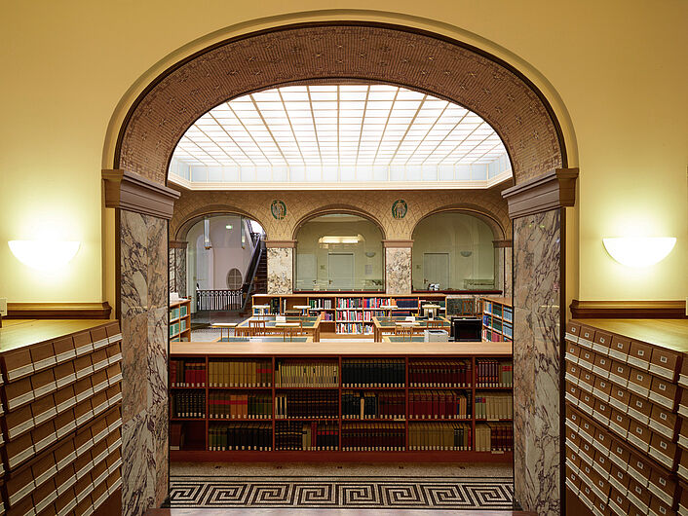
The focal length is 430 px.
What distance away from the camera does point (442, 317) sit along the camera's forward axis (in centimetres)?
1137

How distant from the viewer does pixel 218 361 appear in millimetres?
4867

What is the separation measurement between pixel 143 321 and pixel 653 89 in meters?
4.27

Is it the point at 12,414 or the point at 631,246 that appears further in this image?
the point at 631,246

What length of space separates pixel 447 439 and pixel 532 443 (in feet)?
5.01

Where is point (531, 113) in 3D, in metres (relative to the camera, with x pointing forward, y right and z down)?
(3.33, 1.47, -1.13)

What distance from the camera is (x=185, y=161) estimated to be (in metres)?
11.3

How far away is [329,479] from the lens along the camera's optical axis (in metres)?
4.50

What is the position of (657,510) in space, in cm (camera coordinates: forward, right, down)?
(209, 154, 124)

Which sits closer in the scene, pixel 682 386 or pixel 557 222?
pixel 682 386

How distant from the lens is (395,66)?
11.8 ft

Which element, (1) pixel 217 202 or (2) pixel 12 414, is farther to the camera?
(1) pixel 217 202

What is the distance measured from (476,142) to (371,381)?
21.6ft

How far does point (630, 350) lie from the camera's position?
90.8 inches

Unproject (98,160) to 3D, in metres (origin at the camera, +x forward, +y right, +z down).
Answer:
(3.09, -1.78, -0.71)

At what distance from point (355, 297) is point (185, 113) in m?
9.14

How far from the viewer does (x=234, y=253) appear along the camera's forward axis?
20.8m

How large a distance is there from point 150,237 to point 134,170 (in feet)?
1.88

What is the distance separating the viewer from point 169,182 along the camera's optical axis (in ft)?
35.4

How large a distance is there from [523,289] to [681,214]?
1229 millimetres

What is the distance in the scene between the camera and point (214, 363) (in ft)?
15.9

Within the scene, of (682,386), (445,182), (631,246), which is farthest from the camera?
(445,182)

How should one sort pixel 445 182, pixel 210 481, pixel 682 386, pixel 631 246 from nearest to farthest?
1. pixel 682 386
2. pixel 631 246
3. pixel 210 481
4. pixel 445 182
